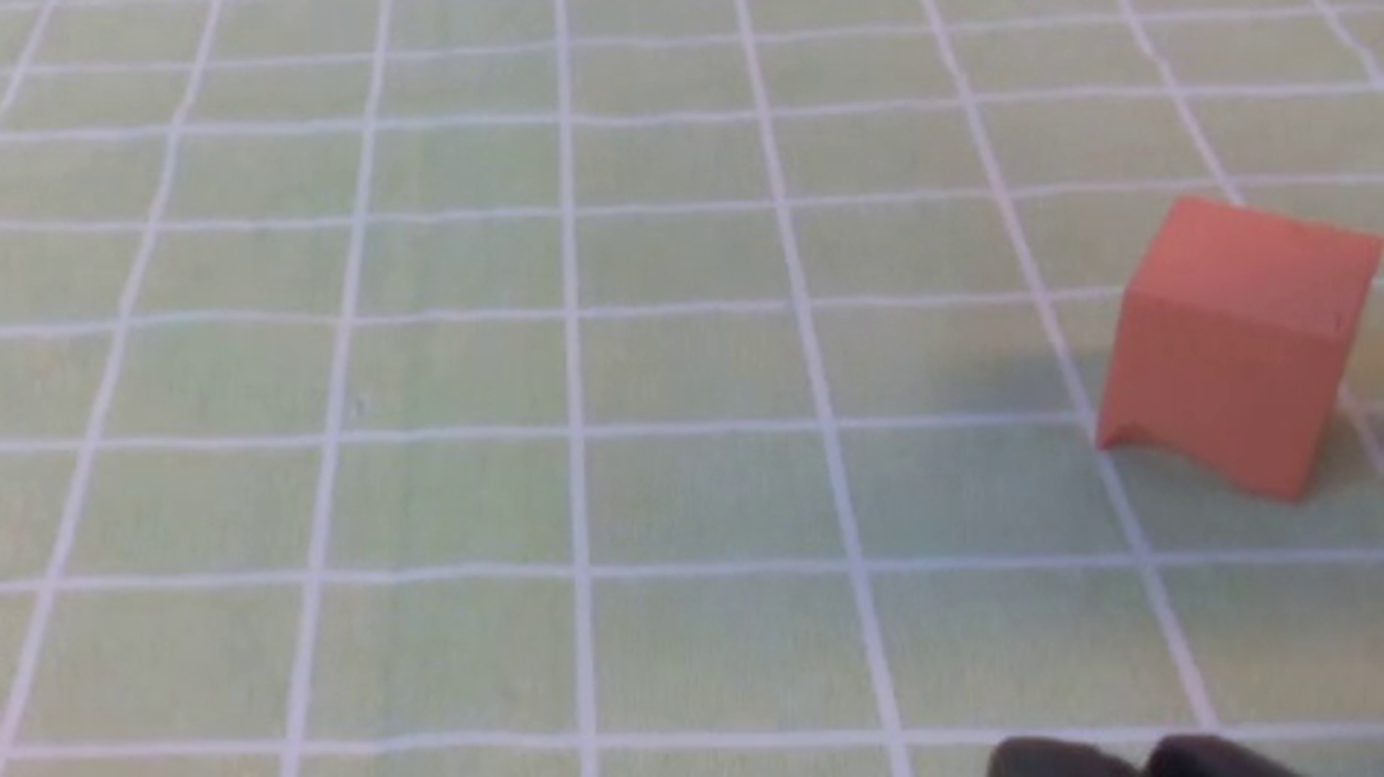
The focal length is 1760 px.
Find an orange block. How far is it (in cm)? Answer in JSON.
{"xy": [1239, 343], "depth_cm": 31.0}
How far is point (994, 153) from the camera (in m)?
0.419
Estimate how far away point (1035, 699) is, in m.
0.293
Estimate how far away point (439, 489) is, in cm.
34.5
